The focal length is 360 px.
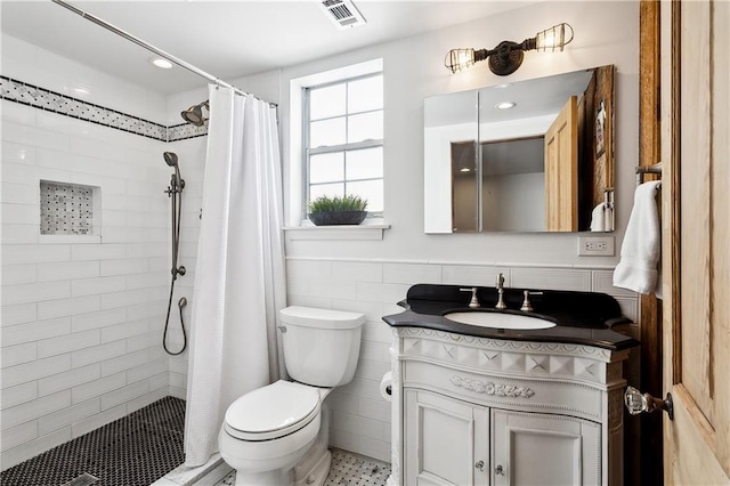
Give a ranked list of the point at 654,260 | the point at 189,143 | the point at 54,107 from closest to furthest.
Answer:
1. the point at 654,260
2. the point at 54,107
3. the point at 189,143

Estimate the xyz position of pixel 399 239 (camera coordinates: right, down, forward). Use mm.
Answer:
(190, -22, 1977)

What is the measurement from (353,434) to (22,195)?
2.25 m

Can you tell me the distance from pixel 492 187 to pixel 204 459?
198 cm

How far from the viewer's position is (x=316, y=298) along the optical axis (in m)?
2.19

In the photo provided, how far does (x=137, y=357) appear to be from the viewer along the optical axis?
251cm

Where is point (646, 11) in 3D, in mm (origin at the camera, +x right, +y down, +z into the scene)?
(1124, -923, 1443)

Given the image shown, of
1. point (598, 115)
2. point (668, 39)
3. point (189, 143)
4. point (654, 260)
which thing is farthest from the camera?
point (189, 143)

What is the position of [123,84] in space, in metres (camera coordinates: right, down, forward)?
(-1.64, -1.07, 2.46)

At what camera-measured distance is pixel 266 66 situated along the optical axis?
2281mm

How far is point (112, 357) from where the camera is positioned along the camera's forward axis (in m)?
2.36

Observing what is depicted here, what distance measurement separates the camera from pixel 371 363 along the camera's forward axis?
6.68 feet

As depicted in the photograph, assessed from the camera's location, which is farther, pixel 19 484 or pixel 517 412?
pixel 19 484

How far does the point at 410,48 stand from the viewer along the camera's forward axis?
1.94 meters

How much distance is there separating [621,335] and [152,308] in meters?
2.78

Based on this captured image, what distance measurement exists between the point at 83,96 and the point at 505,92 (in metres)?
2.48

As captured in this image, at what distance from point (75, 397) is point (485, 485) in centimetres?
234

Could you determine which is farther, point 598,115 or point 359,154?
point 359,154

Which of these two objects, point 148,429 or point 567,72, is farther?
point 148,429

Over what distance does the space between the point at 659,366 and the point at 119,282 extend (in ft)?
9.75

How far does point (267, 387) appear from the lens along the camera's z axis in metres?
1.84

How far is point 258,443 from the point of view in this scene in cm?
145

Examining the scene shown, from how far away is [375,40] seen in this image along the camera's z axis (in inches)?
78.0
